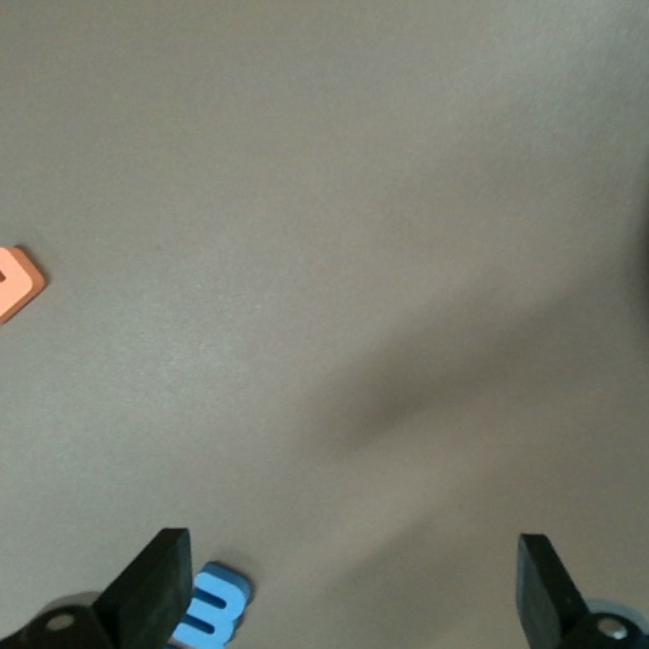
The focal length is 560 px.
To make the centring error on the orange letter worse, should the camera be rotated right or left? right
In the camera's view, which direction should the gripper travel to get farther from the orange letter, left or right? right
